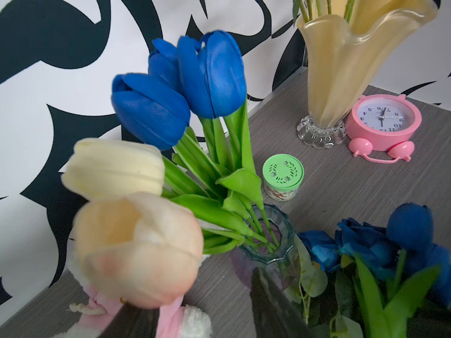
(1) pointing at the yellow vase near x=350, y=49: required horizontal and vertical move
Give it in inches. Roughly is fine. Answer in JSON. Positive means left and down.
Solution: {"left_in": -7, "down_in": -4}
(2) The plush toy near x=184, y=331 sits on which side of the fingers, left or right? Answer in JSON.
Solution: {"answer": "left"}
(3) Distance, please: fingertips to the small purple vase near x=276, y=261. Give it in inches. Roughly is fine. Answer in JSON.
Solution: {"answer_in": 5}
